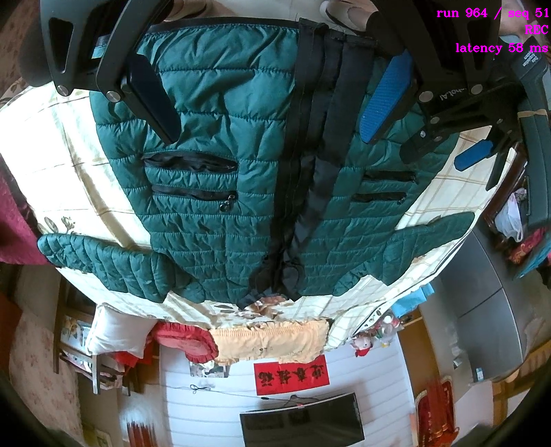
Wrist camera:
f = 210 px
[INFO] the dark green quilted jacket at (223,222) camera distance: 0.284 m.
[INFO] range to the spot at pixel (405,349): 1.125 m.
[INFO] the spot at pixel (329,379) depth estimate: 1.024 m.
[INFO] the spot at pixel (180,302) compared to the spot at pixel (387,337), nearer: The spot at pixel (180,302).
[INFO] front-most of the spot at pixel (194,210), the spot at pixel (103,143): The spot at pixel (103,143).
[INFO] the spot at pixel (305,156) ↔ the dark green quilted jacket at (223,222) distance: 0.142 m.
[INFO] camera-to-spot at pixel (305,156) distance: 0.228 m.
